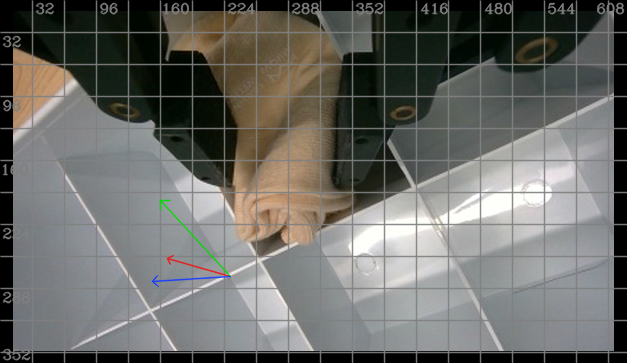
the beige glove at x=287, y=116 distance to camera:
89 millimeters
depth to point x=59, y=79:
189 millimeters
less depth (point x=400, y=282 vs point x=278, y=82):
Point x=278, y=82
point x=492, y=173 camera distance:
137 millimeters
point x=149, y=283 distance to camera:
139 millimeters
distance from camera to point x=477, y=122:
134 millimeters
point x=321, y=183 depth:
87 millimeters
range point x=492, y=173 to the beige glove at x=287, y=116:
101 millimeters
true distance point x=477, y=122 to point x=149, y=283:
163 millimeters
